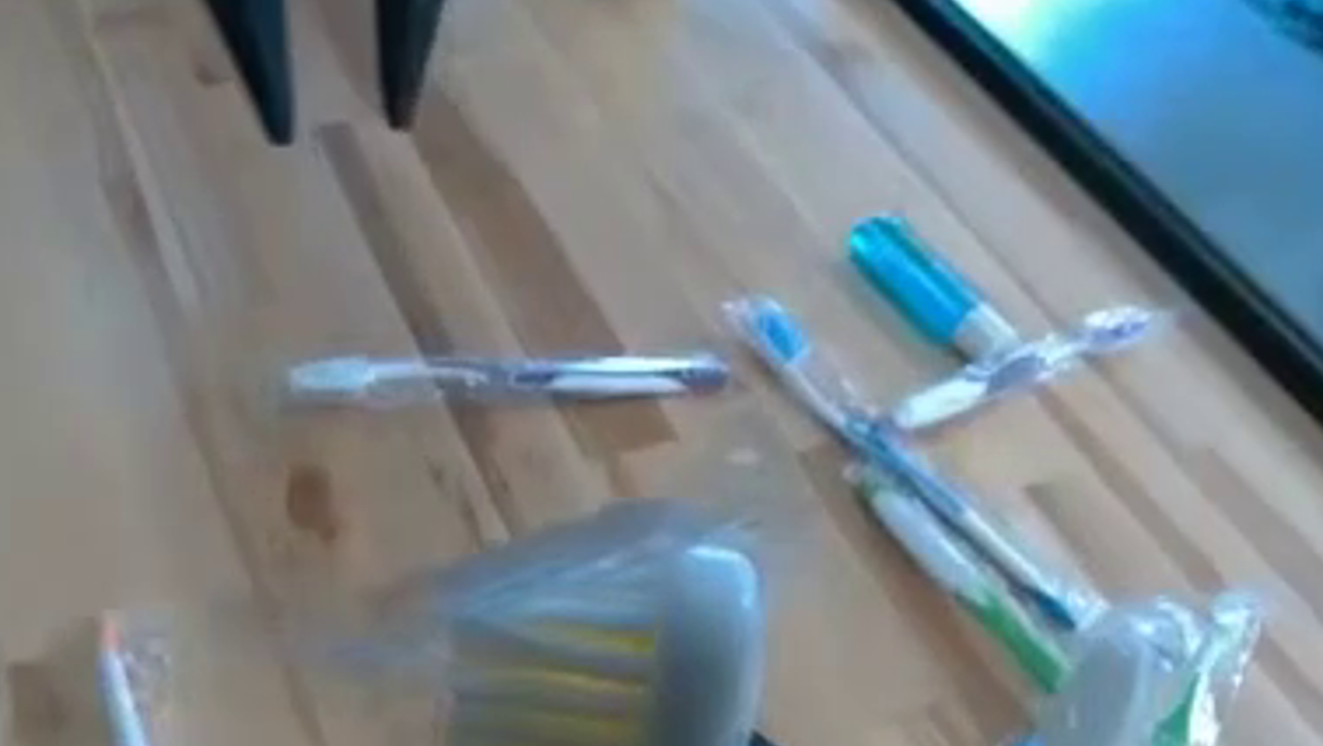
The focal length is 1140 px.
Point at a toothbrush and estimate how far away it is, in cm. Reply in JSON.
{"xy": [383, 383], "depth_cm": 45.4}
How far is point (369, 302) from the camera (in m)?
0.48
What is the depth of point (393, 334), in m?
0.47
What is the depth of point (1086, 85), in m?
2.54
